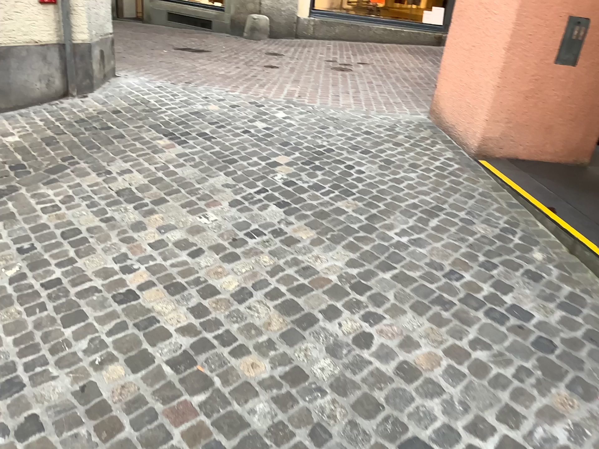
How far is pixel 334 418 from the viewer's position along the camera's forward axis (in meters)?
1.68

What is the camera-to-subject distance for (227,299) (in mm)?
2207

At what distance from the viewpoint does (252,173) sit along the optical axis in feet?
10.9

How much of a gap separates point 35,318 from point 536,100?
3.33m

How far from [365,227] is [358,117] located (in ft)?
6.50

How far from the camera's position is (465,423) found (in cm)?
167

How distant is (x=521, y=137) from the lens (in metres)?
3.57

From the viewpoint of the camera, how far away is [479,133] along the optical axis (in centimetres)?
364

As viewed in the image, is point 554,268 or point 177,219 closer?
point 554,268

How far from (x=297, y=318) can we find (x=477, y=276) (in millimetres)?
934

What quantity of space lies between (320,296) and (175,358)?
692 millimetres

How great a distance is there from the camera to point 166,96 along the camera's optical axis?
4.76m

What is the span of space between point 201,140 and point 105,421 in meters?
2.54

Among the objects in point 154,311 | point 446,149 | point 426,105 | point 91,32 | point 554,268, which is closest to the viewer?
point 154,311

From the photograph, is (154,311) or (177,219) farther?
(177,219)

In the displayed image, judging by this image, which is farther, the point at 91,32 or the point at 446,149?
the point at 91,32

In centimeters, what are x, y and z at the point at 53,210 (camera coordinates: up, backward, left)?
(8, -285, 138)

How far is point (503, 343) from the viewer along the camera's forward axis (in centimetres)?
201

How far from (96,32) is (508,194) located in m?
3.65

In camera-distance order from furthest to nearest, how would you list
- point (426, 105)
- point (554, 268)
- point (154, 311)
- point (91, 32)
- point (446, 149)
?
point (426, 105) > point (91, 32) > point (446, 149) > point (554, 268) > point (154, 311)

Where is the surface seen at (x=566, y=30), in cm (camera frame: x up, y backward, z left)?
(127, -325, -178)

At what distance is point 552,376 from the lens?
1.87 m

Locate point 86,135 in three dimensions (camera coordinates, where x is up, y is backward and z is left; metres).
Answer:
(0.69, -3.83, 1.61)
